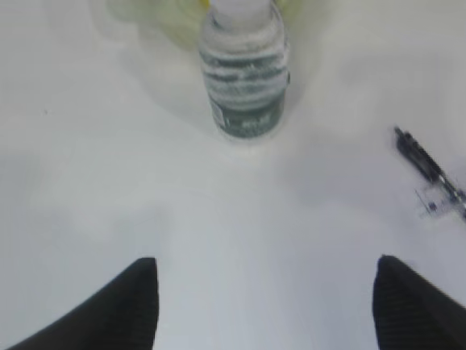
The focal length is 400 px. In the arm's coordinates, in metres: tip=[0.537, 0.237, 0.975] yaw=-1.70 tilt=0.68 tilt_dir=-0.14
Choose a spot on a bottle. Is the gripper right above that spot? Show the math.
Bottle: pixel (244, 43)
Going straight down, the gripper lands at: (258, 300)
Offset right in the picture ≈ -0.010 m
Offset up in the picture ≈ 0.132 m
Picture right, in the arm's axes = (cos(yaw), sin(yaw)) = (cos(-1.70), sin(-1.70)) = (-0.129, -0.992)
Picture up, in the arm's axes = (-sin(yaw), cos(yaw)) = (0.992, -0.129)
Move = offset right × picture right + offset up × picture up = -0.010 × (-0.129, -0.992) + 0.132 × (0.992, -0.129) = (0.132, -0.007) m
New position = tip + move = (0.537, 0.237) + (0.132, -0.007) = (0.669, 0.230) m
Distance to move = √(0.132² + (-0.007)²) = 0.132 m
Lined up (within 0.02 m)? 0.132 ≥ 0.02, so no
